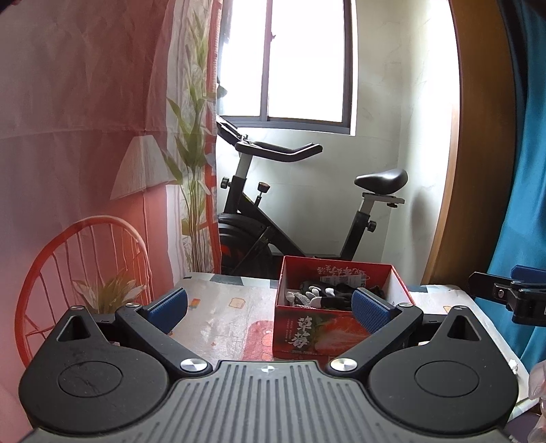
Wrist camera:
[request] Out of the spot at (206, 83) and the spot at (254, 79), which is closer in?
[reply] The spot at (206, 83)
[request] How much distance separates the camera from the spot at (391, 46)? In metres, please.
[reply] 1.04 meters
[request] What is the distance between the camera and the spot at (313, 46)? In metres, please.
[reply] 1.24 meters
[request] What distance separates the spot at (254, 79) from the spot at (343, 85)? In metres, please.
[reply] 0.54 meters
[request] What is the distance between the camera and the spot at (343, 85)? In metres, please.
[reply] 1.30 meters
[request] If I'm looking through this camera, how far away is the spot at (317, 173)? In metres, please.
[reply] 1.35 meters
